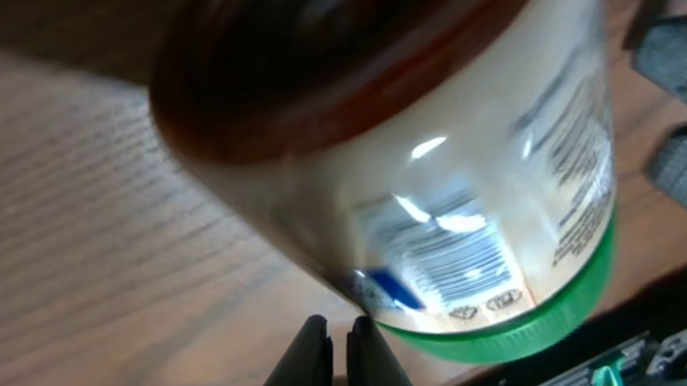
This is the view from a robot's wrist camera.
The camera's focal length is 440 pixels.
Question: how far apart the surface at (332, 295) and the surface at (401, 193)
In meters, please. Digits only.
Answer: 0.118

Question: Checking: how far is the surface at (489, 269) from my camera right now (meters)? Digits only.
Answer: 0.075

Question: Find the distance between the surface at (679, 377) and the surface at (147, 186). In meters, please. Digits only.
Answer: 0.392

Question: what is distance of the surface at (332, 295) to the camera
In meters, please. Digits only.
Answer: 0.177

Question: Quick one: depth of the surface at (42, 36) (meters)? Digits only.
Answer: 0.084

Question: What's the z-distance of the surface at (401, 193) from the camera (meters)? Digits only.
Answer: 0.067

